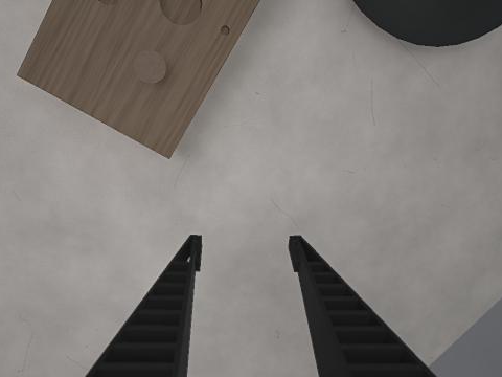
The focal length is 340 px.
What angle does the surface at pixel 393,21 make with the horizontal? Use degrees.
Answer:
17
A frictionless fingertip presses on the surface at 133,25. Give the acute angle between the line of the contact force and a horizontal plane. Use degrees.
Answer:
90
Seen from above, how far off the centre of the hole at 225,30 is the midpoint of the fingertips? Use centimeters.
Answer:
10
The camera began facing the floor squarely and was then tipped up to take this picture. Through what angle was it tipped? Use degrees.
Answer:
22
